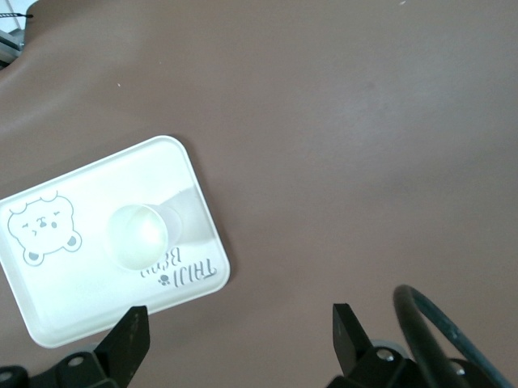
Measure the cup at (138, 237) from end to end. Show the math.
Physical span ≈ 8.3 cm
Edge pixels: (106, 237), (179, 237)
Span in the image = 179 - 106 = 73 px
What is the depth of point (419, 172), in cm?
40.0
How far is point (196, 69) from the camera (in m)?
0.415
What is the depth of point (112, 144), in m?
0.429
